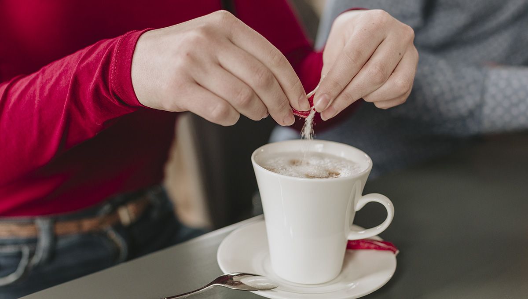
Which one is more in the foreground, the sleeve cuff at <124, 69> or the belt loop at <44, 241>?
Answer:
The sleeve cuff.
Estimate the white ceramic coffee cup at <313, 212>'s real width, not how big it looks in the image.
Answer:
92 mm.
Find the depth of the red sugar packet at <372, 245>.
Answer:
519 mm.
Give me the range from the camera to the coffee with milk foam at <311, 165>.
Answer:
508 mm.
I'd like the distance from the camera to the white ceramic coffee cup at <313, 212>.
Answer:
469 mm.
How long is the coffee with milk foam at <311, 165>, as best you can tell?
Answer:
77 mm.
